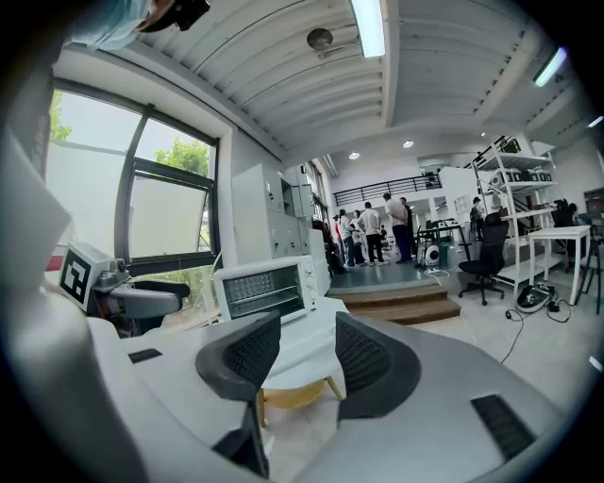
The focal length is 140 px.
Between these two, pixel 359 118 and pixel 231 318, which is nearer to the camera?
pixel 231 318

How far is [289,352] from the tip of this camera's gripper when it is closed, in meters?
0.348

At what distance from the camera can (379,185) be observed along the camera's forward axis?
17.351 ft

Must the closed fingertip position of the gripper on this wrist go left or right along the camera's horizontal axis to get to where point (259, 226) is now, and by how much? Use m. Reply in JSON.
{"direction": "left", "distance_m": 0.385}

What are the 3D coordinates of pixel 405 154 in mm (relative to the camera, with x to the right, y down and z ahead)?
(4169, -3685, 4615)

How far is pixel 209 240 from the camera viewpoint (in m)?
1.367

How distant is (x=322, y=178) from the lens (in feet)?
19.585

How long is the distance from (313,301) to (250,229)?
880 mm

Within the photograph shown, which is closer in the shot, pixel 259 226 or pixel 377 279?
pixel 259 226

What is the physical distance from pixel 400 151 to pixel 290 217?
6309 millimetres

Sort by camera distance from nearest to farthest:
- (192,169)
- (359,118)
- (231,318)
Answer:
(231,318) < (192,169) < (359,118)

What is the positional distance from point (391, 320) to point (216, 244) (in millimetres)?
2078

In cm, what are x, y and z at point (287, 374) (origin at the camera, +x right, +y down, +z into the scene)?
(-4.8, 36.5, 30.7)

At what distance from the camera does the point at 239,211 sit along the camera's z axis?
127.4cm

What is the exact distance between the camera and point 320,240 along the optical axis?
2.261m

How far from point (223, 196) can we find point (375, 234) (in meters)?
3.350

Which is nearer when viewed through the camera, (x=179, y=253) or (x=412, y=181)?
(x=179, y=253)

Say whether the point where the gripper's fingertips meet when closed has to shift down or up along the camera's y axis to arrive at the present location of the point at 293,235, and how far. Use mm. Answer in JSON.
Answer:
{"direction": "up", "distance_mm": 135}

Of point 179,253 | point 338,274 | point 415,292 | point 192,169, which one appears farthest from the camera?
point 338,274

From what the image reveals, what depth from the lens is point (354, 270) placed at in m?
3.378

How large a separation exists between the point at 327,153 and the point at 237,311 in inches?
107.17

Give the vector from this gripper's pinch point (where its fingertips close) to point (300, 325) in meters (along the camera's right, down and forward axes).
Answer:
(-0.010, 0.280, 0.416)

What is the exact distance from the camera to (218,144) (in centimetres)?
144.1

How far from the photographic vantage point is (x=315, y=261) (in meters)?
1.980

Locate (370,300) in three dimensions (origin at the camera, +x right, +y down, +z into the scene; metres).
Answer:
(0.884, 0.779, 1.746)

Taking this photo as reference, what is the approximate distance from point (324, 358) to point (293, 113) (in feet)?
8.336

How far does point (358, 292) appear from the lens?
6.815 ft
